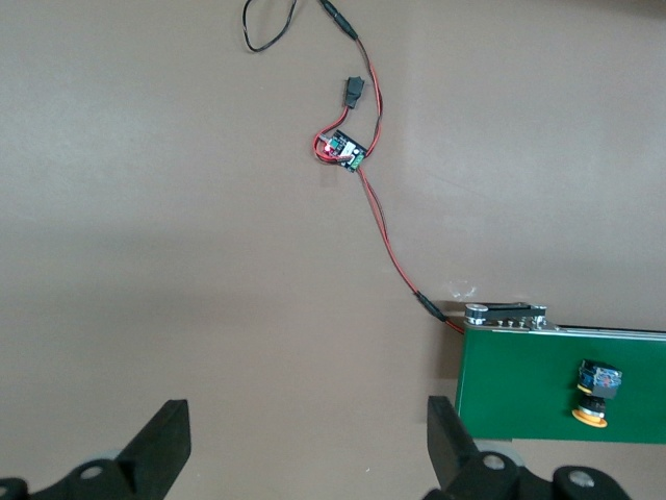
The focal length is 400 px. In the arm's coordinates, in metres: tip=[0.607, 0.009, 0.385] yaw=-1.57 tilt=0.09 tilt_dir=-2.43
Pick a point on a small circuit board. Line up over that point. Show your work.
Small circuit board: pixel (340, 146)
Where the gripper would land: (311, 255)
Gap right in the image ~ 0.041 m
Gap up in the image ~ 0.144 m
Image right, in the arm's axes = (cos(yaw), sin(yaw)) = (cos(-1.57), sin(-1.57)) = (0.001, -1.000)
Image up, in the arm's axes = (-sin(yaw), cos(yaw)) = (1.000, 0.001)
Move = gap right * image right + gap up * image up = 0.041 * (0.001, -1.000) + 0.144 * (1.000, 0.001) = (0.144, -0.041) m
Goal = tip + move = (0.607, 0.009) + (0.144, -0.041) = (0.751, -0.032) m
Length of the move = sqrt(0.144**2 + (-0.041)**2) = 0.150 m
Lined up already (within 0.02 m)? 0.150 >= 0.02, so no
